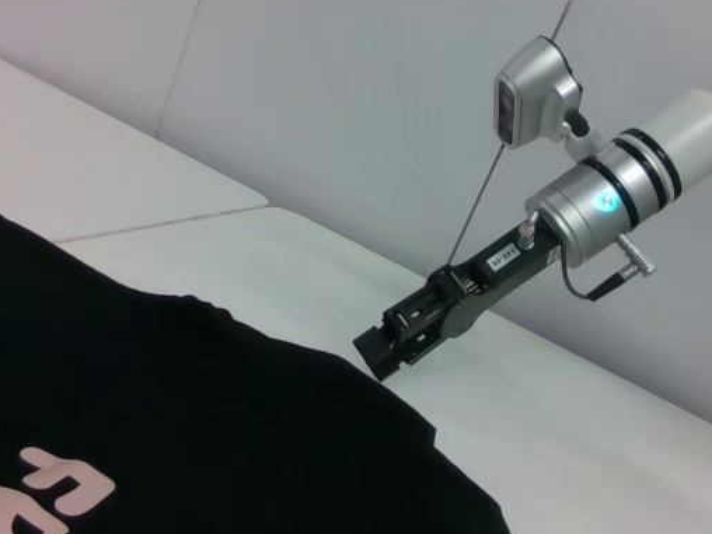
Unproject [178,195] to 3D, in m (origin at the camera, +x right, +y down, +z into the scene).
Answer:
(-0.167, -0.067, 0.803)

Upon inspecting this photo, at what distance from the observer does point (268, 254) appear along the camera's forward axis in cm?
74.8

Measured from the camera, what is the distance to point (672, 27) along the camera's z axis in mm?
771

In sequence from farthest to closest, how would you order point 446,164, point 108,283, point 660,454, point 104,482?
point 446,164, point 660,454, point 108,283, point 104,482

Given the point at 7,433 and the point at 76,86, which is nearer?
the point at 7,433

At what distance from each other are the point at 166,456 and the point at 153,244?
0.926 ft

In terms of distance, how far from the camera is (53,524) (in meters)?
0.336

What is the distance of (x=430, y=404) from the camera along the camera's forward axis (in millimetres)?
592

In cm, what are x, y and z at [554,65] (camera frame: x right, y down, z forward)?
(13.1, -13.4, 56.9)

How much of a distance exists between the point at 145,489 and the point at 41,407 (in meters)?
0.071

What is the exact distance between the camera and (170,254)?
657mm

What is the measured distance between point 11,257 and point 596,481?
16.09 inches

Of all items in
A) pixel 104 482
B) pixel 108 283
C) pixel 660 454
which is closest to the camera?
pixel 104 482

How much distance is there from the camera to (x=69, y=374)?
17.40 inches

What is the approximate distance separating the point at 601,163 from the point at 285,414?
267mm

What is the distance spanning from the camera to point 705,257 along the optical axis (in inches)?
31.48

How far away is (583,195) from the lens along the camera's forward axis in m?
0.563

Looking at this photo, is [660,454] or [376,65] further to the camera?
[376,65]

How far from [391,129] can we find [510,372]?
29.2 centimetres

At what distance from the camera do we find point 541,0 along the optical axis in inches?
31.54

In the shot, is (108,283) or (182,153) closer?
(108,283)

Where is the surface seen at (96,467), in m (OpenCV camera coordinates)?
(-0.116, 0.089, 0.381)

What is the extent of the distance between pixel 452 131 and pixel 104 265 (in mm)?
400
